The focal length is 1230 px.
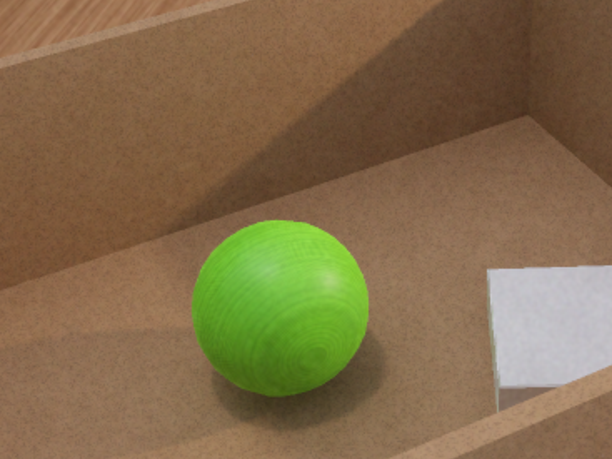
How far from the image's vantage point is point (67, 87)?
0.569m

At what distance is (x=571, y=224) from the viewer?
618 mm

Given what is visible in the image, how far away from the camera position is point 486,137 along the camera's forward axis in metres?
0.685

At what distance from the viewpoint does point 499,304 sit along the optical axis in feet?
1.781

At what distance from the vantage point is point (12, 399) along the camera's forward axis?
1.816ft

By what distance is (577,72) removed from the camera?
63.5cm

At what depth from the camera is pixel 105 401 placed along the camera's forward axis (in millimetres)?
548

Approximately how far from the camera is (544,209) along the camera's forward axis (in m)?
0.630

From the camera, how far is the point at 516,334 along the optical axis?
1.729 feet
